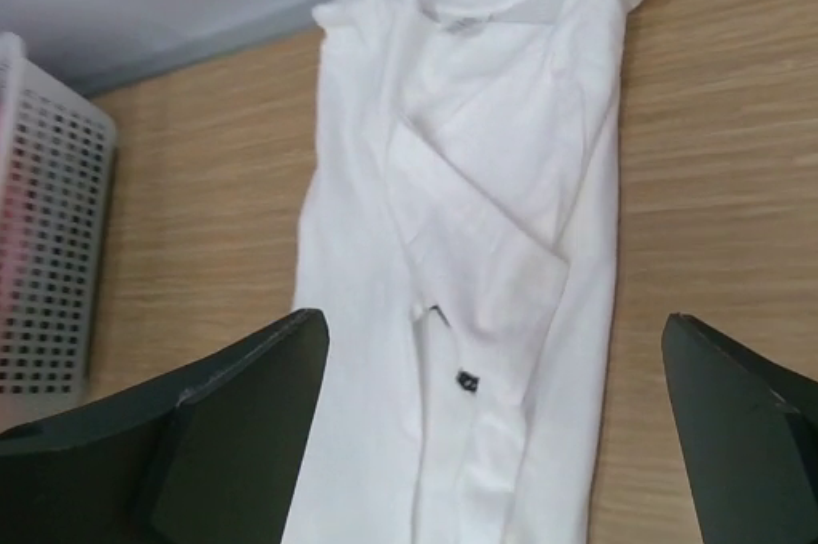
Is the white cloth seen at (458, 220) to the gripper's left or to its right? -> The answer is left.
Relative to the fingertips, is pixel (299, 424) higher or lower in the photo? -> In the photo, pixel (299, 424) appears lower than the fingertips.
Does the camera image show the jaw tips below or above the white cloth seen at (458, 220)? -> In the camera image, the jaw tips are below the white cloth seen at (458, 220).
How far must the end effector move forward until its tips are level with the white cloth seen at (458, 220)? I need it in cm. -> I'd say 18.0cm.
